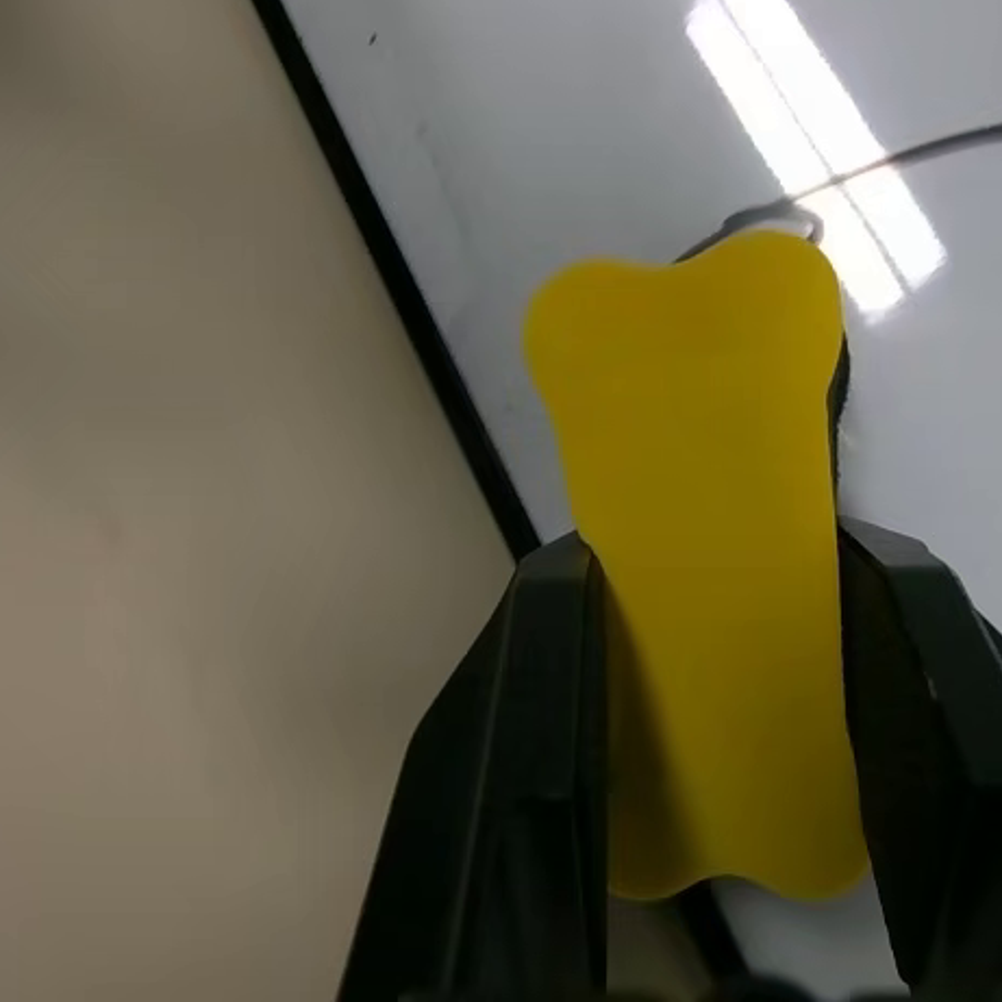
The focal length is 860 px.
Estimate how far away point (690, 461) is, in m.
0.087
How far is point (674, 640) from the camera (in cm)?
8.6
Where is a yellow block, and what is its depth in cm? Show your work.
Position in the image: (681, 377)
Edge pixels: (680, 263), (709, 875)
Span in the image = sqrt((709 - 680)^2 + (875 - 263)^2) = 613 px
Real span ≈ 6.3 cm
Depth = focal length * real span / span in the image = 860 * 6.3 / 613 = 8.8 cm
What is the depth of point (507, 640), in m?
0.074
